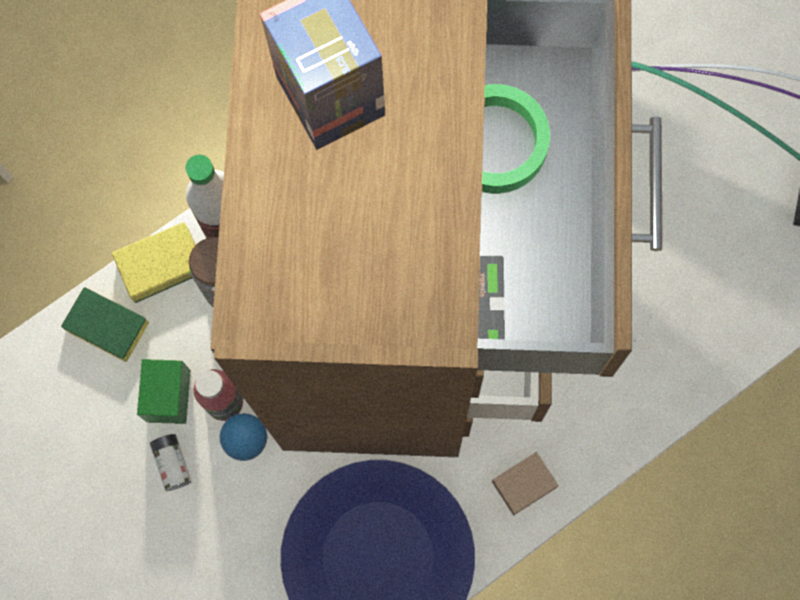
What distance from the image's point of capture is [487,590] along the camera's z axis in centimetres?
228.0

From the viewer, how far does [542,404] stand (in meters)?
1.356

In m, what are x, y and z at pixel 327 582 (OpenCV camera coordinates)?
(-0.085, 0.332, 1.571)

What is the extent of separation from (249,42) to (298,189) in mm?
140

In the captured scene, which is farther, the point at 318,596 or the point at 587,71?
the point at 318,596

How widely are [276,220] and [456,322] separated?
0.172 m

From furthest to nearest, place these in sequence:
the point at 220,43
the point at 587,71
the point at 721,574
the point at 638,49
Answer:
1. the point at 220,43
2. the point at 721,574
3. the point at 638,49
4. the point at 587,71

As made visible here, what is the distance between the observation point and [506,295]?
122.1cm

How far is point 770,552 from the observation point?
2.289 meters

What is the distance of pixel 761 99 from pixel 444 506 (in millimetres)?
663

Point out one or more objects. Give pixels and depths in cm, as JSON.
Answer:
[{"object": "box", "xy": [325, 66], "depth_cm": 100.6}, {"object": "ball", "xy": [243, 437], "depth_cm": 156.2}]

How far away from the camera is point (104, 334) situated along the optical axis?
162.8cm

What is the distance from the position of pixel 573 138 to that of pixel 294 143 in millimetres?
288

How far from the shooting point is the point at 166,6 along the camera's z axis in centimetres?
255.6

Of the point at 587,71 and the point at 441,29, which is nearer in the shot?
the point at 441,29

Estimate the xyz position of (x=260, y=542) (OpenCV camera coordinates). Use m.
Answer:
(-0.166, 0.288, 1.588)

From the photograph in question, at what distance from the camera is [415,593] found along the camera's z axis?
1566 millimetres

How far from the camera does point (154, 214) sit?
2454mm
